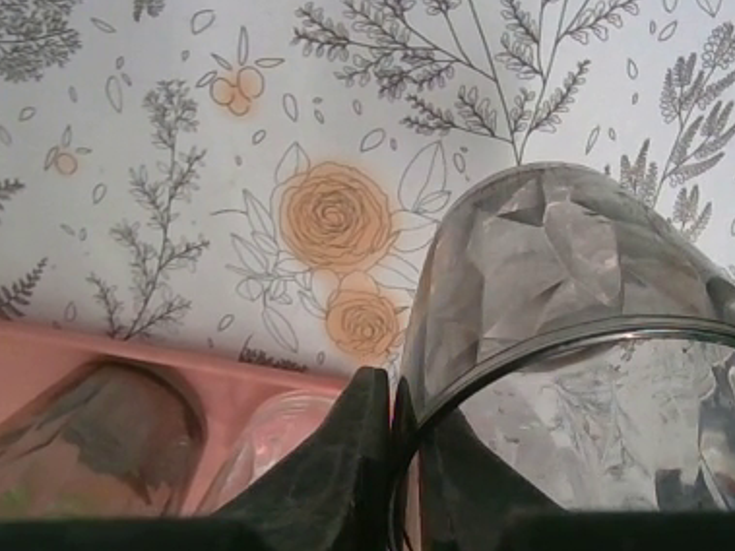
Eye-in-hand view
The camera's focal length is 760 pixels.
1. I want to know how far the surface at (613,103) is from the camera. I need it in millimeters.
231 mm
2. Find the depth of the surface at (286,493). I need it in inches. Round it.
3 in
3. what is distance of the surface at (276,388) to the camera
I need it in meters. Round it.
0.29 m
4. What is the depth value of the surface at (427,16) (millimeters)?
226 mm
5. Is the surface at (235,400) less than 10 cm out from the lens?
No
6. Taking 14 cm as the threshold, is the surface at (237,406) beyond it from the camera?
Yes
